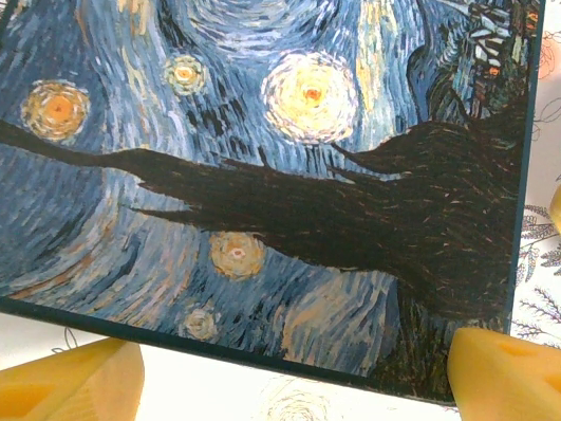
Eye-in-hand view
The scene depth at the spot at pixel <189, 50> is 9.1 cm.
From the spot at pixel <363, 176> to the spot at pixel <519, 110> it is 4.9 cm.
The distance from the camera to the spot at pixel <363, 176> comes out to 9.4 cm.
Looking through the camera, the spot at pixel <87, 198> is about 8.2 cm away.
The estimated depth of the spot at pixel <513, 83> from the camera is 10.8 cm.
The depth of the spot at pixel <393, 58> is 10.1 cm.
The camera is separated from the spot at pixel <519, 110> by 10.6 cm.
